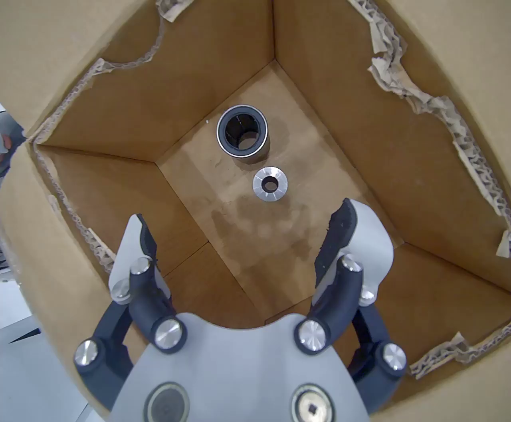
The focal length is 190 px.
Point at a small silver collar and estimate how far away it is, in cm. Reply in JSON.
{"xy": [270, 184], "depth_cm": 21.6}
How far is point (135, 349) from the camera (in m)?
0.13
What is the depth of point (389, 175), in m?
0.17
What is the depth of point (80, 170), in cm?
16.0
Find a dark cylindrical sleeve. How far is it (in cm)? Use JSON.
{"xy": [241, 131], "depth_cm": 23.7}
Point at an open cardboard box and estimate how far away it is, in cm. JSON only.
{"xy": [120, 80], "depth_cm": 13.7}
